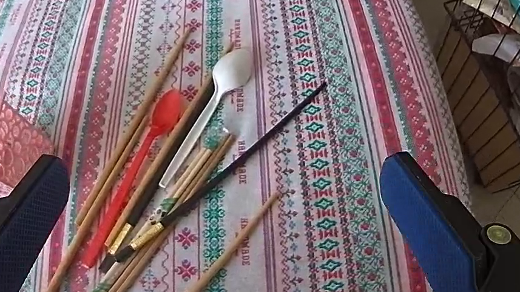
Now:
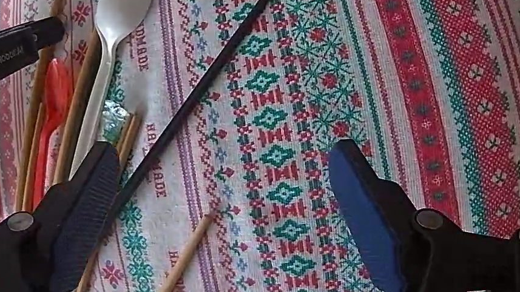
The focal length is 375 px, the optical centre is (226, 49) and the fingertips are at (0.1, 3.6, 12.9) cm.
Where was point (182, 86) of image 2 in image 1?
[266, 123]
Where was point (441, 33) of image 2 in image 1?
[408, 130]
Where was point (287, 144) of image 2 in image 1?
[326, 160]
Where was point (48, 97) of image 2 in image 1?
[154, 115]
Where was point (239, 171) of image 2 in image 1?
[297, 170]
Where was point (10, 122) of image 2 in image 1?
[102, 125]
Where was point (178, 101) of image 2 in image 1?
[263, 131]
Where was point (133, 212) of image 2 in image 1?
[217, 193]
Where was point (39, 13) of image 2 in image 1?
[150, 58]
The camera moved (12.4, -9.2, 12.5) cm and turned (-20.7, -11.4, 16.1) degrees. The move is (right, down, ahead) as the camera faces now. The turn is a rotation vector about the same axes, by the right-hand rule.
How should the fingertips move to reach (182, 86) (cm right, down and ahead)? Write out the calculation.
Same point in image 1: (266, 123)
Lens distortion: small
Corrected for the turn = (266, 123) rotated by (20.7, 11.4, -16.1) degrees = (345, -38)
Disparity in x = 345 - 182 = 163 px
Pixels from centre = 345 - 226 = 119 px
Depth = (focal length * move right - pixels from centre * move ahead) / disparity = (375 * 12.4 - 119 * 12.5) / 163 = (4650 - 1487.5) / 163 = 3162.5 / 163 = 19.4 cm
Right of the camera = (x - centre x) * depth / focal length = (182 - 226) * 19.4 / 375 = -2.3 cm
Down from the camera = (y - centre y) * depth / focal length = (86 - 49) * 19.4 / 375 = 1.9 cm
Offset = (right, down, depth) - fingertips = (-2.3, 1.9, 19.4) - (0.1, 3.6, 12.9) = (-2.4, -1.7, 6.5) cm
Is that point where the fingertips would close? no
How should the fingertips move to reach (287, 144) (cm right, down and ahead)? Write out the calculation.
Same point in image 1: (326, 160)
Lens distortion: small
Corrected for the turn = (326, 160) rotated by (20.7, 11.4, -16.1) degrees = (417, -19)
Disparity in y = -19 - 144 = -163 px
Pixels from centre = -19 - 49 = -68 px
Depth = (focal length * move down - pixels from centre * move ahead) / disparity = (375 * (-9.2) - (-68) * 12.5) / (-163) = (-3450 - (-850)) / (-163) = -2600 / (-163) = 16.0 cm
Right of the camera ~ 2.7 cm
Down from the camera ~ 4.2 cm
Offset = (right, down, depth) - fingertips = (2.7, 4.2, 16.0) - (0.1, 3.6, 12.9) = (2.6, 0.6, 3.1) cm
Is that point where the fingertips would close? no
